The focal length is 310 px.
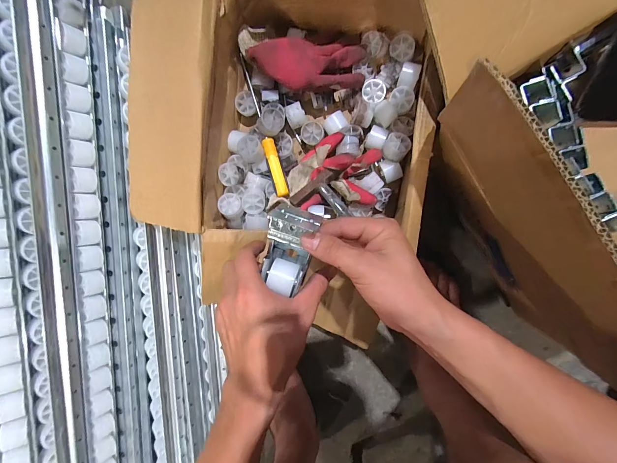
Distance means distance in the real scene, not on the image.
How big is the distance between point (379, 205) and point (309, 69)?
21.6cm

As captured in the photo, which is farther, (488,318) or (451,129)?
(488,318)

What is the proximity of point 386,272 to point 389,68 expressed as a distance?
1.125ft

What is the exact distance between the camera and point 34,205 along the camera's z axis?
0.38m

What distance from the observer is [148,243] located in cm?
45.9

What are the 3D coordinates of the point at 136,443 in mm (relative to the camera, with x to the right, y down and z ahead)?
(-273, 334, 484)

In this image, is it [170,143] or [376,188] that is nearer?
[170,143]

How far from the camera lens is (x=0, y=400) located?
37.1 centimetres

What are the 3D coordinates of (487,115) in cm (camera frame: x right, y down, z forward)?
(14.6, -9.5, 25.0)

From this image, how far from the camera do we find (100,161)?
0.44m

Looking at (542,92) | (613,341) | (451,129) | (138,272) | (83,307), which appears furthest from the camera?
(138,272)

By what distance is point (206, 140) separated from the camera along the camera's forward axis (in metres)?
0.40

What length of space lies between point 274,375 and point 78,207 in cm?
35.7

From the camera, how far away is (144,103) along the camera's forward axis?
15.99 inches

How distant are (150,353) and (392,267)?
1.410 ft

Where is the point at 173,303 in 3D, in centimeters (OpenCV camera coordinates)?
(-21.7, 11.5, 49.2)

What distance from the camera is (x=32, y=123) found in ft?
1.23

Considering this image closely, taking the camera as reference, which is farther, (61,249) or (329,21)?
(329,21)

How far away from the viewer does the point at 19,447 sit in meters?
0.39

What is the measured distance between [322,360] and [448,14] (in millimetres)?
499

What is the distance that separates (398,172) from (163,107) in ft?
1.08

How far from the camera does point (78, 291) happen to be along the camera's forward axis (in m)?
0.42

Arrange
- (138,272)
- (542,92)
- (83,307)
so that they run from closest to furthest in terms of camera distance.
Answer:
(542,92), (83,307), (138,272)
